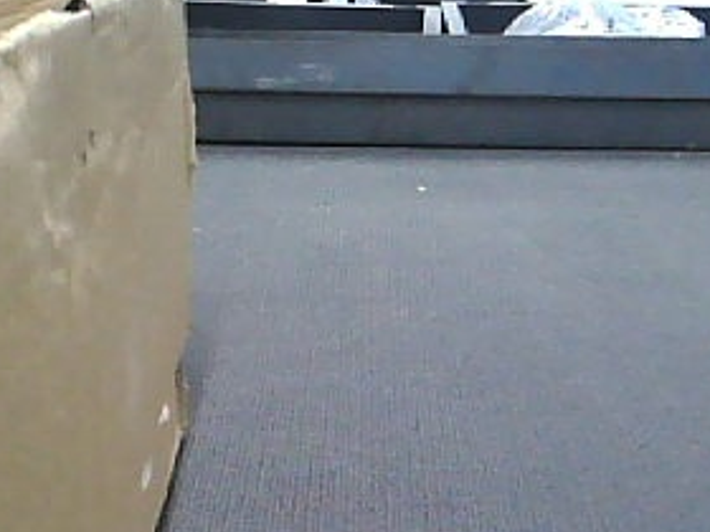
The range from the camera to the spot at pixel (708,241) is 0.73 m.
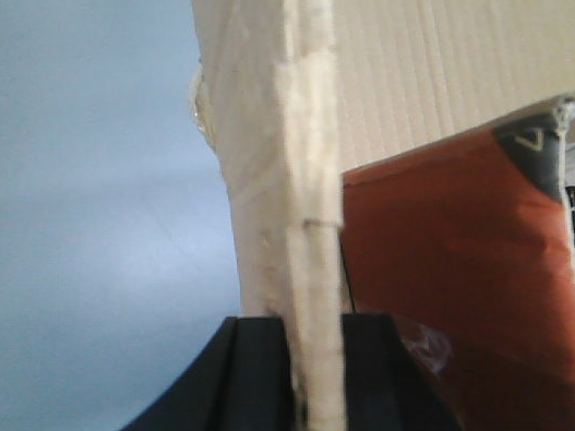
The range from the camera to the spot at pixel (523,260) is 0.11 m.
